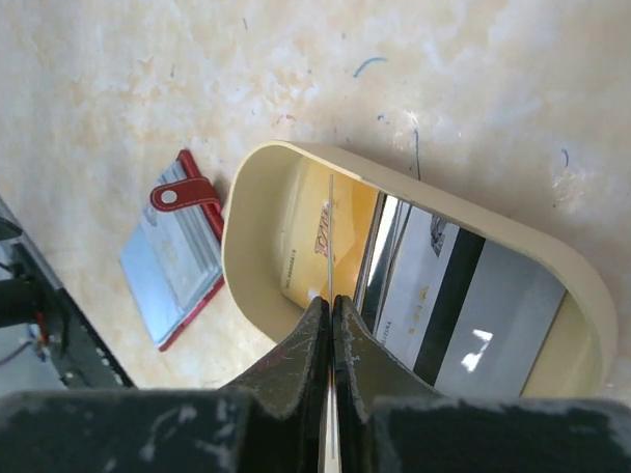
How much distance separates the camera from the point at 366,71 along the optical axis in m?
0.227

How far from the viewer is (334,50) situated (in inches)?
9.45

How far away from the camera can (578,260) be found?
0.153m

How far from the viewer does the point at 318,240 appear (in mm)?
247

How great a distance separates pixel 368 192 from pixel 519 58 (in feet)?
0.284

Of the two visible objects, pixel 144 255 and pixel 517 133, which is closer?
pixel 517 133

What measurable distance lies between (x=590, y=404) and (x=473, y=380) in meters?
0.182

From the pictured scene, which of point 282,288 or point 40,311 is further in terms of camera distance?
point 40,311

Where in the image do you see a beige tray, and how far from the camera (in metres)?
(247, 199), 0.248 metres

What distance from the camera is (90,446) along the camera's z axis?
3.1 centimetres

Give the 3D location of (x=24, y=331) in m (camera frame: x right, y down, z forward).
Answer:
(-0.442, 0.145, 0.706)

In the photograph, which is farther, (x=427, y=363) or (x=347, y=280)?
(x=347, y=280)

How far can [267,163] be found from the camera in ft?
0.780

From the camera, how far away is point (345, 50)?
0.771ft

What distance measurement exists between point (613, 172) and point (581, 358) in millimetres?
72

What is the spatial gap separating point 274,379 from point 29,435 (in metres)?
0.052

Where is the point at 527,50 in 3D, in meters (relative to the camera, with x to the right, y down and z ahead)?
(0.084, -0.074, 0.173)

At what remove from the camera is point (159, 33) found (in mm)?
358
